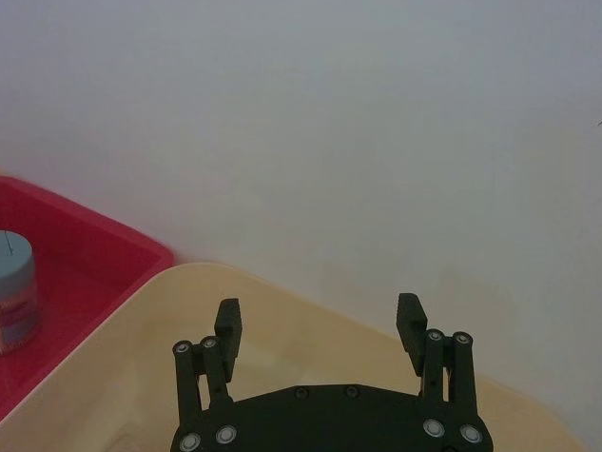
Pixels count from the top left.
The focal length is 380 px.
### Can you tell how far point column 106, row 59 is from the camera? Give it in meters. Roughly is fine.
0.24

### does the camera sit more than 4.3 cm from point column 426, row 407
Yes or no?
Yes.

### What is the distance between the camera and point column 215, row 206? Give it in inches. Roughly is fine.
11

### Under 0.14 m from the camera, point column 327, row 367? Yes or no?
No.

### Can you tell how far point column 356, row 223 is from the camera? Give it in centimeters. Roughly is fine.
24

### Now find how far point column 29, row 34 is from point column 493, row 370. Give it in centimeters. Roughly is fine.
39

